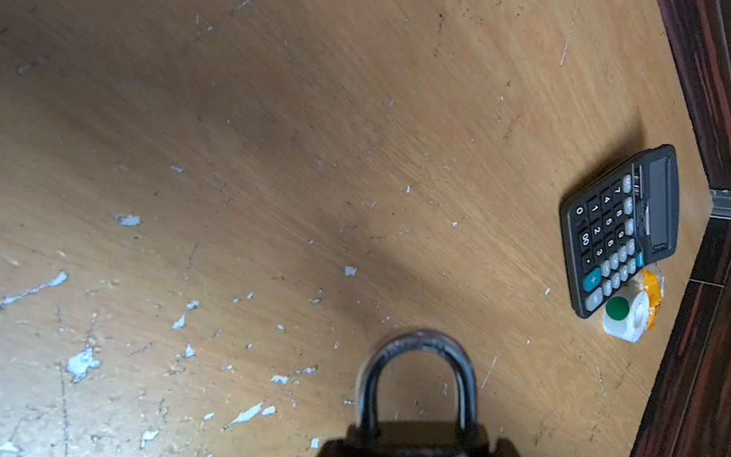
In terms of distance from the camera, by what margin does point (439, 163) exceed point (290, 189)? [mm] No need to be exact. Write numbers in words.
Fifty-one millimetres.
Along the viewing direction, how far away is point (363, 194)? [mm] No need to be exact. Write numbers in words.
Two hundred twenty-five millimetres.
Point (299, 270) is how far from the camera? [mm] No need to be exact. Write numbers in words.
Two hundred eleven millimetres.
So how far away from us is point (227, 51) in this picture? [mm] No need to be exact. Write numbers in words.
One hundred seventy-nine millimetres.
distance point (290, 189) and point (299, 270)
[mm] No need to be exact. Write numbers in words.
Thirty-nine millimetres.
